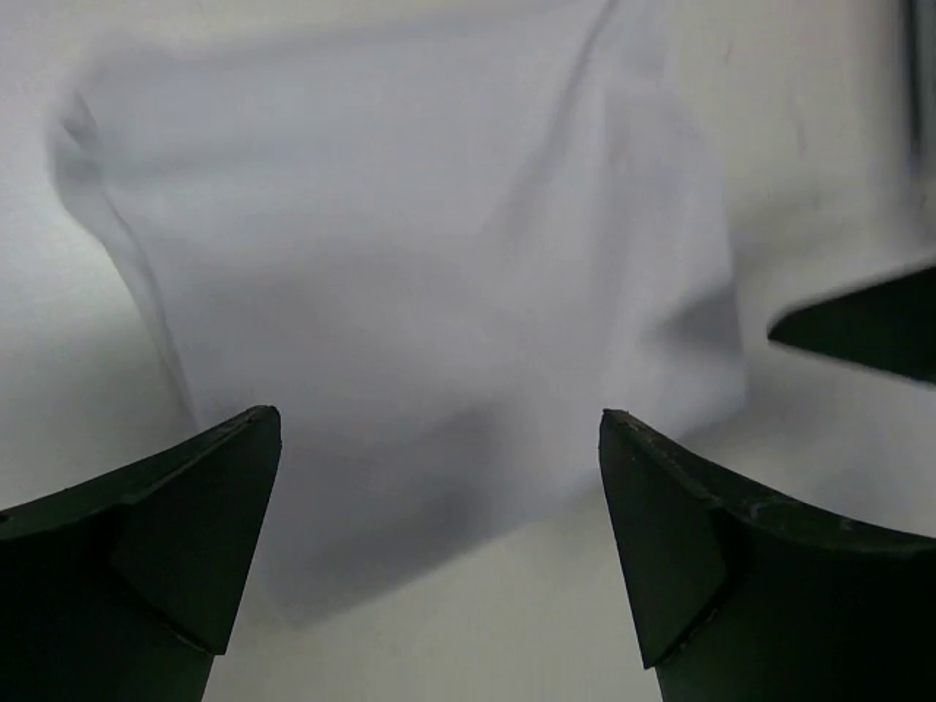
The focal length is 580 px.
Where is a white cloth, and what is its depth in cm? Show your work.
Position in the image: (427, 237)
Edge pixels: (326, 34), (557, 504)
Apparent span = sqrt((557 - 326)^2 + (504 - 34)^2) = 524 px
True span ≈ 22.7 cm
Distance from the camera = focal length * true span / apparent span = 580 * 22.7 / 524 = 25.1 cm
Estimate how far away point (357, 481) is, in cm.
23.8
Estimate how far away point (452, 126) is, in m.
0.236
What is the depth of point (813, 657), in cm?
6.2
